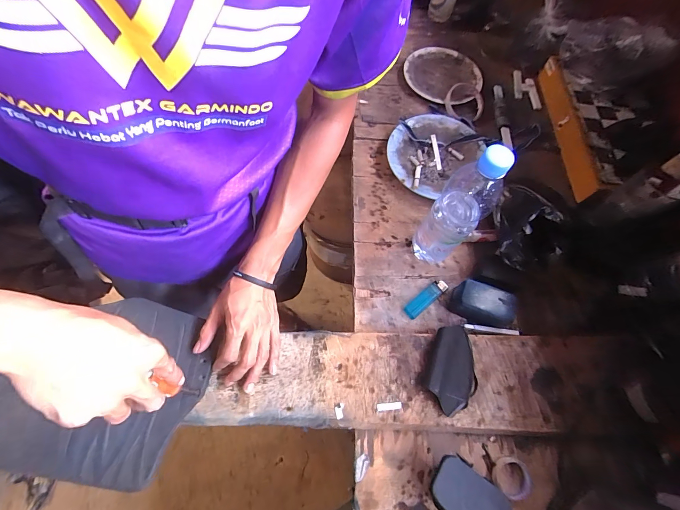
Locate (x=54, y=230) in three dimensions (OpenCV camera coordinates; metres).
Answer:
(-0.359, -0.030, 0.401)

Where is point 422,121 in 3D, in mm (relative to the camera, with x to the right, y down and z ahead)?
(162, -263, 631)

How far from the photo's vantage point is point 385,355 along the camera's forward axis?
0.462 meters

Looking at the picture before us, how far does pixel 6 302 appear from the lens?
0.222 m

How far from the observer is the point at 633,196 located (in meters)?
0.495

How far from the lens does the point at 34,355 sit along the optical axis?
22.8cm

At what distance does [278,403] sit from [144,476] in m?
0.172

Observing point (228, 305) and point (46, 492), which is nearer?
point (228, 305)

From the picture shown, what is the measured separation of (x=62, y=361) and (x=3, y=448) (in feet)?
0.920

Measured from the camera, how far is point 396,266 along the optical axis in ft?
1.750

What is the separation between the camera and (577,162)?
0.602m

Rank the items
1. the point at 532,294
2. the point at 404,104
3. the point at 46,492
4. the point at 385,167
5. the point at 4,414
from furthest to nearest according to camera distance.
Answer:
the point at 46,492, the point at 404,104, the point at 385,167, the point at 532,294, the point at 4,414

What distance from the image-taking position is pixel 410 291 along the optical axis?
520 millimetres

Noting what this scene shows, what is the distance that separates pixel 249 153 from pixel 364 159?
1.091 feet

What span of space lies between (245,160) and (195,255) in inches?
6.91

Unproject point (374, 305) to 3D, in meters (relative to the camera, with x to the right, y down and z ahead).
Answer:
(0.055, 0.081, 0.506)

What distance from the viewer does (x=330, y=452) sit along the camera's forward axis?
1083 mm

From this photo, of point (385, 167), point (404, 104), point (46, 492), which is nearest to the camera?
point (385, 167)

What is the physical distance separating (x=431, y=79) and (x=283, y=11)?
1.933ft

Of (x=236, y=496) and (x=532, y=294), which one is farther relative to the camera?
(x=236, y=496)

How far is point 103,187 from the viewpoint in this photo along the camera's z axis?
0.281 meters

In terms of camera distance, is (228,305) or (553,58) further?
(553,58)

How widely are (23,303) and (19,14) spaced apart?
18.2 cm
